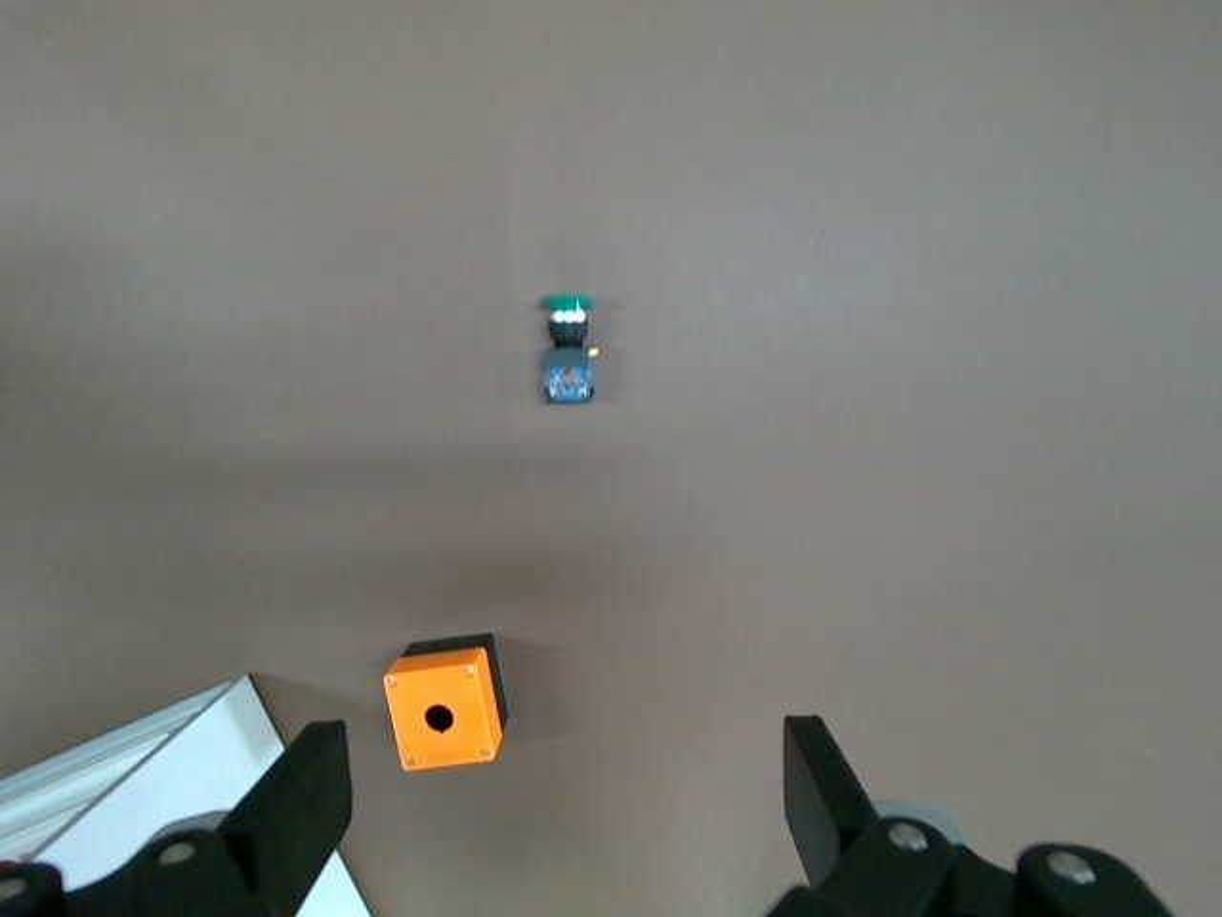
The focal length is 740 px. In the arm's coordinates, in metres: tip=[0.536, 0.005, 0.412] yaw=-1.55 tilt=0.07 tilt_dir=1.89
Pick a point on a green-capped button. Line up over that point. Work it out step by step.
Green-capped button: at (564, 344)
Going straight down, the gripper lands at: (630, 464)
Gap right in the picture ≈ -0.047 m
Gap up in the picture ≈ 0.093 m
Picture right, in the arm's axes = (cos(yaw), sin(yaw)) = (cos(-1.55), sin(-1.55)) = (0.021, -1.000)
Picture up, in the arm's axes = (-sin(yaw), cos(yaw)) = (1.000, 0.021)
Move = gap right * picture right + gap up * picture up = -0.047 * (0.021, -1.000) + 0.093 * (1.000, 0.021) = (0.092, 0.049) m
Goal = tip + move = (0.536, 0.005) + (0.092, 0.049) = (0.628, 0.054) m
Distance to move = sqrt(0.092^2 + 0.049^2) = 0.104 m
Lined up already (within 0.02 m)? 0.104 >= 0.02, so no
